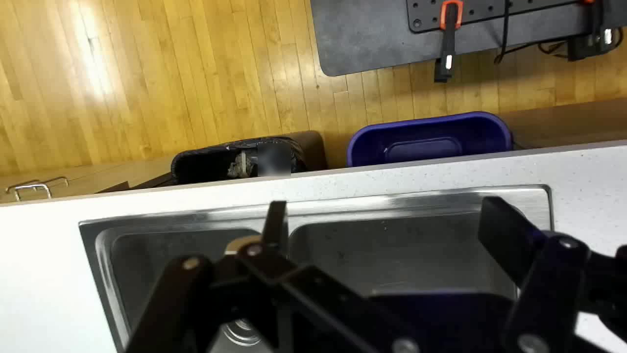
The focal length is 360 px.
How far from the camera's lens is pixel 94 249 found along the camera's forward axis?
70.1cm

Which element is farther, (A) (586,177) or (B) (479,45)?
(B) (479,45)

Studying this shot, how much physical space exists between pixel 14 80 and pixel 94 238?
5.013 ft

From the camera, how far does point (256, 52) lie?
4.587 feet

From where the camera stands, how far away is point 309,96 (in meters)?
1.397

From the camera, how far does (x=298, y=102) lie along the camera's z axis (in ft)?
4.637

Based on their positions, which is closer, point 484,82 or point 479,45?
point 479,45

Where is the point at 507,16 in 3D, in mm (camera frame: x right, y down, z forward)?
(272, -223, 511)

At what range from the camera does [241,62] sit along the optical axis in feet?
4.667

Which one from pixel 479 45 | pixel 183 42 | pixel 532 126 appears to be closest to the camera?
pixel 479 45

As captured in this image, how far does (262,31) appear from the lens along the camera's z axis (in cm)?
137.0

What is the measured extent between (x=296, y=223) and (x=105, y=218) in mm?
376

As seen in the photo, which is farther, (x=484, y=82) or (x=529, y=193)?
(x=484, y=82)

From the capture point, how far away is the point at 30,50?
5.370 feet

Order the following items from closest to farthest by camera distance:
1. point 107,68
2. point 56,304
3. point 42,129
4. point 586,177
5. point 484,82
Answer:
point 586,177, point 56,304, point 484,82, point 107,68, point 42,129

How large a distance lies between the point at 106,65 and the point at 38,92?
1.368ft

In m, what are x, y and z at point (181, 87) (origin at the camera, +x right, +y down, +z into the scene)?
(-0.572, -0.359, 1.511)

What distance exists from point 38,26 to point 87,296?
1.464 meters

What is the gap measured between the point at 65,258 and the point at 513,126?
1.089 metres

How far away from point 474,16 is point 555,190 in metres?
0.272

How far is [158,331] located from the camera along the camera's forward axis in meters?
0.080

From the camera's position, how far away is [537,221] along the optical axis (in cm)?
50.5

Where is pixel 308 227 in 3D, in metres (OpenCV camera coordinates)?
(-0.016, 0.108, 0.703)
